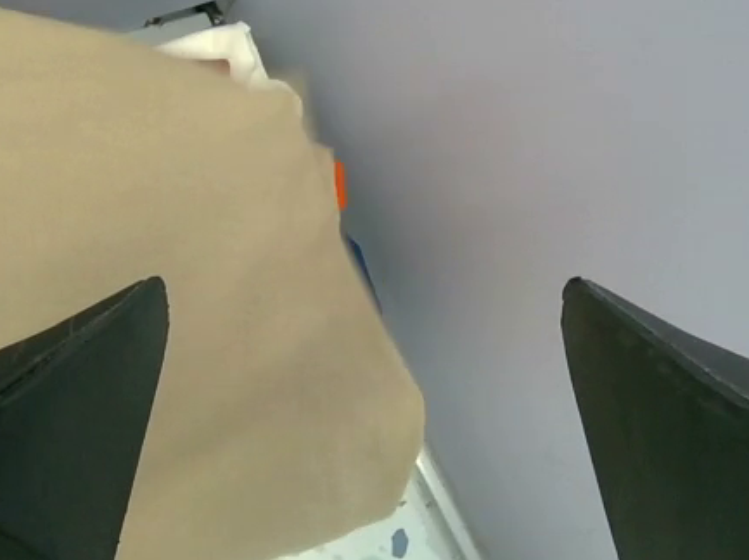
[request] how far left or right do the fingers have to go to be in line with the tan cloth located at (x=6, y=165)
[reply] 12.7 cm to the left
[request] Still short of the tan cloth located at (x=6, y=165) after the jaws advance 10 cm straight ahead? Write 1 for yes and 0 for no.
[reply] 0
